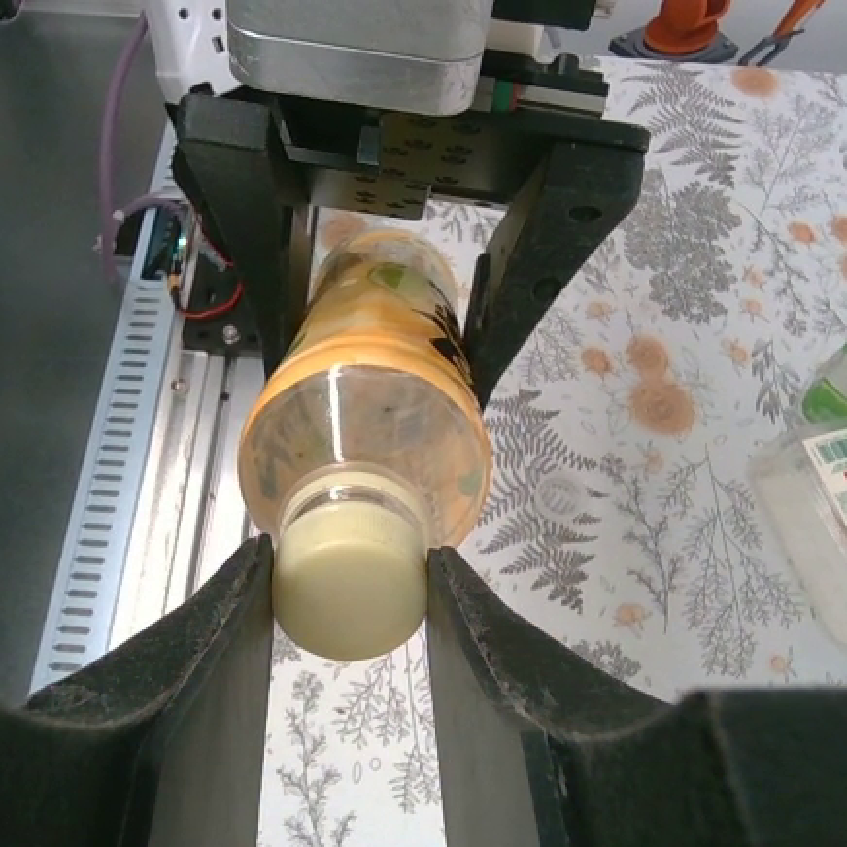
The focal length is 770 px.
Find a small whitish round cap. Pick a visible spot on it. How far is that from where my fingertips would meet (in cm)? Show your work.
Where the fingertips would meet: pixel (352, 561), depth ≈ 14.9 cm
Small whitish round cap: pixel (350, 554), depth ≈ 13.4 cm
Ahead = object depth - fingertip depth = 13.4 - 14.9 = -1.5 cm
Right of the fingertips ≈ 0.0 cm
Down from the fingertips ≈ -0.3 cm
Distance = √(ahead² + right² + down²) = √((-1.5)² + 0.0² + (-0.3)²) = 1.5 cm
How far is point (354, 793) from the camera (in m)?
0.421
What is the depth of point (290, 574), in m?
0.136
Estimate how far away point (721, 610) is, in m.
0.471
